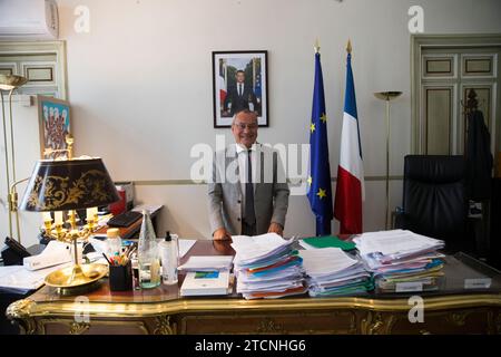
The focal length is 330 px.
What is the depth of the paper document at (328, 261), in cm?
116.9
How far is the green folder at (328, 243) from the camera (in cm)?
148.7
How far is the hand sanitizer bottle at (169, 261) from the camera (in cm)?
113.5
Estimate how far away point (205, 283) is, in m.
1.076
